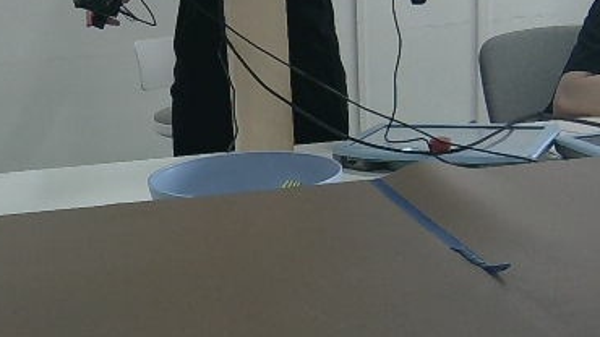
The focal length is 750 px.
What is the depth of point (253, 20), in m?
1.213
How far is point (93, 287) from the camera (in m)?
0.474
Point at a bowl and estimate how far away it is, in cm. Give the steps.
Location: (231, 172)
Opposite edges: (147, 180), (338, 163)
Span in pixels = sqrt((338 - 147)^2 + (180 - 163)^2) = 192 px
Actual span ≈ 19.8 cm
Distance = focal length * actual span / span in pixels = 750 * 19.8 / 192 = 77.3 cm
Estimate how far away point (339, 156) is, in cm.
115.7
